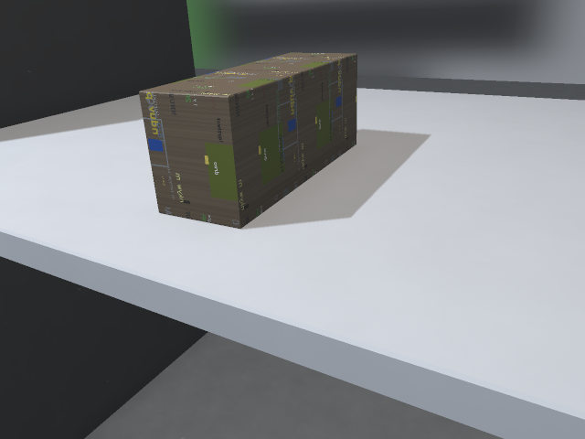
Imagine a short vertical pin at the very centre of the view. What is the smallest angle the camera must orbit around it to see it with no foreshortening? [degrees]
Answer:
24°
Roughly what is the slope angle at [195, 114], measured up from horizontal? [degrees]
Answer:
90°
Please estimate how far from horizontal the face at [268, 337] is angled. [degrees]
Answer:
90°
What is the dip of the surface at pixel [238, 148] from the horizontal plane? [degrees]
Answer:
90°
